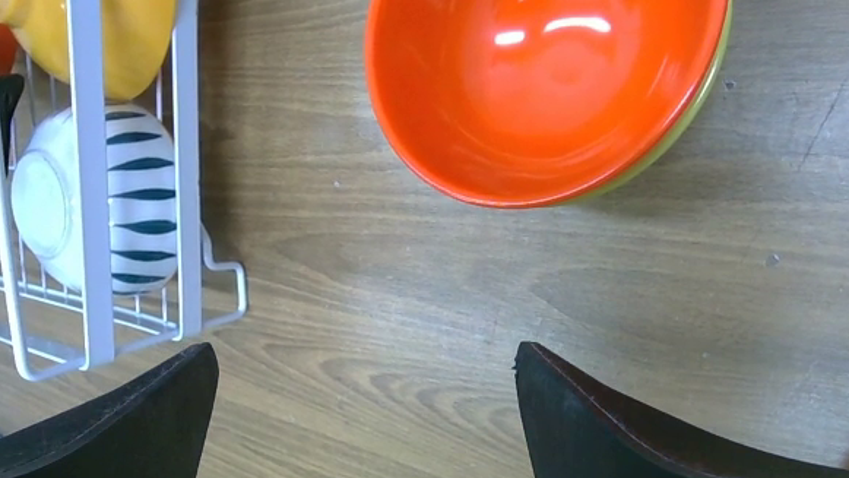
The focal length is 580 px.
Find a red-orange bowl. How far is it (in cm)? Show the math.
Location: (537, 54)
Edges: (367, 67), (709, 67)
Size in pixels = 709 - 367 = 342 px
True size ~ 10.7 cm
Depth = focal length * true size / size in pixels = 580 * 10.7 / 342 = 18.1 cm
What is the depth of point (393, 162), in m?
0.292
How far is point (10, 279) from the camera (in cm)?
23.8
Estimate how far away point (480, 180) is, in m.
0.191
